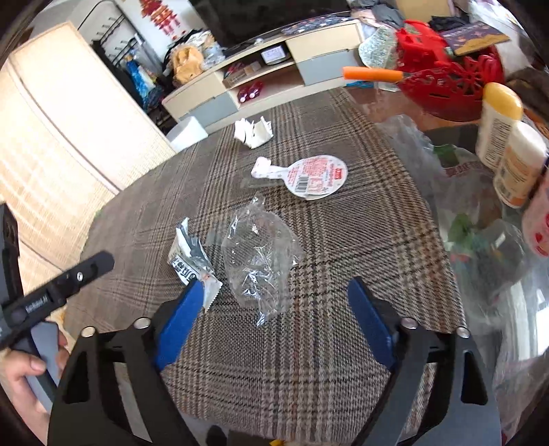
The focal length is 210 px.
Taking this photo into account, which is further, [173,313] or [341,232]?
[341,232]

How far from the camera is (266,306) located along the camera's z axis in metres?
0.186

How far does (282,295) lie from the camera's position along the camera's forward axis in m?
0.186

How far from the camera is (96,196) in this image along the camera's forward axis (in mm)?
691

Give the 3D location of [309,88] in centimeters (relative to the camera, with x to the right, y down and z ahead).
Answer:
(23.8, -91.8, 118.6)

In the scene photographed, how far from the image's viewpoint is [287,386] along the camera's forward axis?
13.7cm

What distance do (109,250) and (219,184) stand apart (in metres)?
0.355

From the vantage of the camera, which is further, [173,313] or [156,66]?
[156,66]

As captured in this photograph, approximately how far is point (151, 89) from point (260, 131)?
1898 millimetres

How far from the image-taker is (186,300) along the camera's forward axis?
9.3 cm

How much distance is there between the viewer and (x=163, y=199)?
15.49 inches

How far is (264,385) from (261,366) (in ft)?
0.060

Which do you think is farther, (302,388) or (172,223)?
(172,223)

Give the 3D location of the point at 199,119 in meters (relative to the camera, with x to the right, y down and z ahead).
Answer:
(-0.562, -0.807, 1.386)

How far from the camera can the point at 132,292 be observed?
0.282m

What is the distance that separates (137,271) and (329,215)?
318 millimetres

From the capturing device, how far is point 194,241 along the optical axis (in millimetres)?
233

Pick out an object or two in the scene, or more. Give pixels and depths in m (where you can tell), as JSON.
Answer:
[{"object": "round peel-off lid", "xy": [316, 177], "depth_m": 0.221}, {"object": "clear plastic bag", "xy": [257, 261]}]
